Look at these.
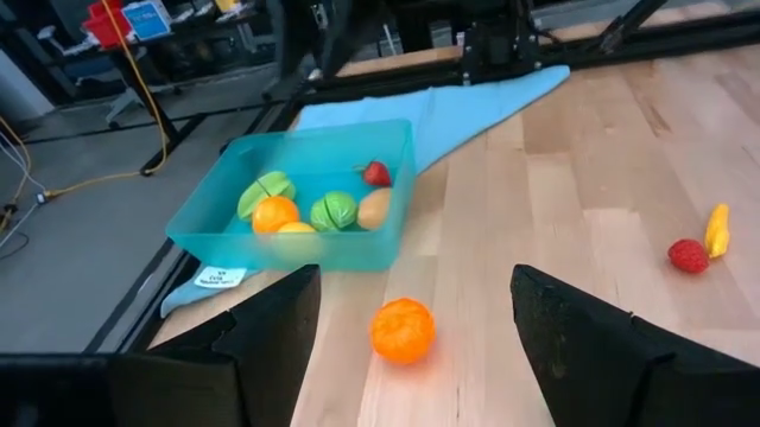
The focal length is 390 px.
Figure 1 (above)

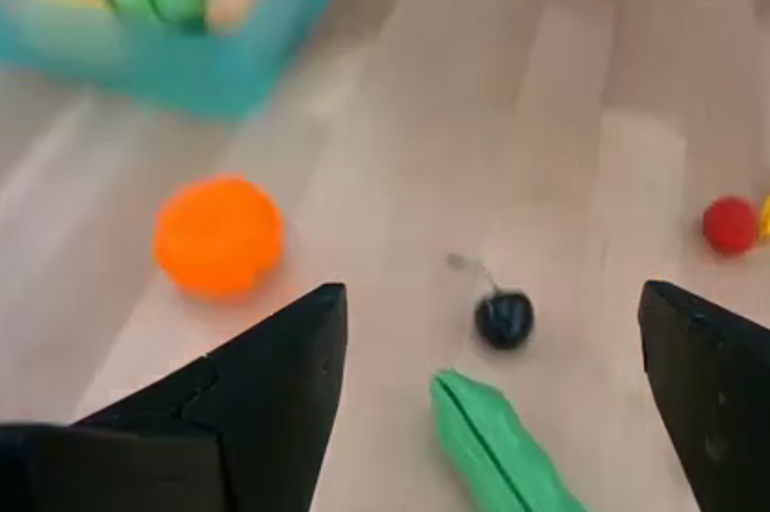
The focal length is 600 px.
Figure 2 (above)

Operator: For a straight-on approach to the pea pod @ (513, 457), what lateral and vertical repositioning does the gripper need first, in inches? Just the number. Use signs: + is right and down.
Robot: [0.8, 3.7]
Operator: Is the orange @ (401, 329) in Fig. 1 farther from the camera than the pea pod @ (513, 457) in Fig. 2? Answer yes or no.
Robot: yes
